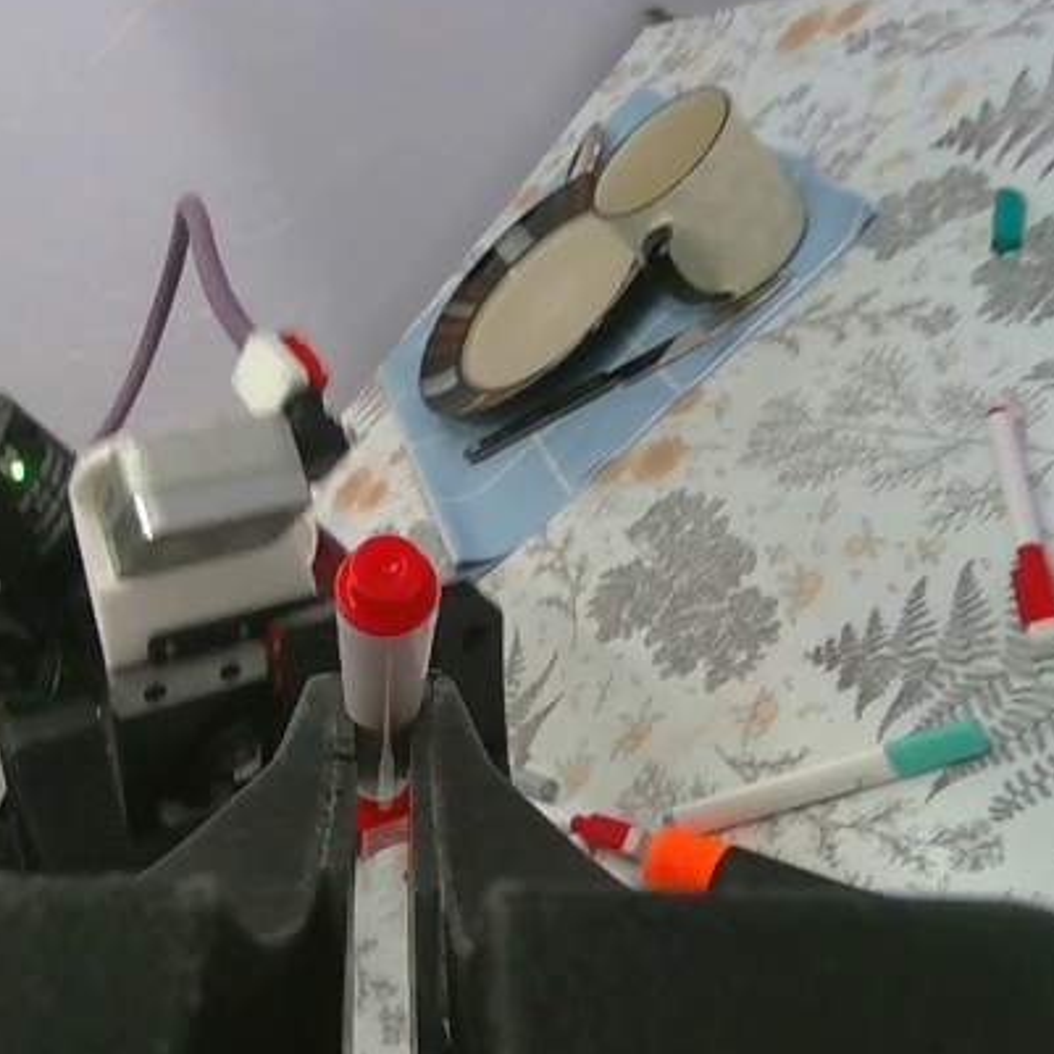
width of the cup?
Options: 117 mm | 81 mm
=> 117 mm
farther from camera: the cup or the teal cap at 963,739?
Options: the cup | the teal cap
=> the cup
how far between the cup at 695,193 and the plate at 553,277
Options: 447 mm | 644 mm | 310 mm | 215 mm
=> 215 mm
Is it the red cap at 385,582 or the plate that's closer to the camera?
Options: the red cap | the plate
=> the red cap
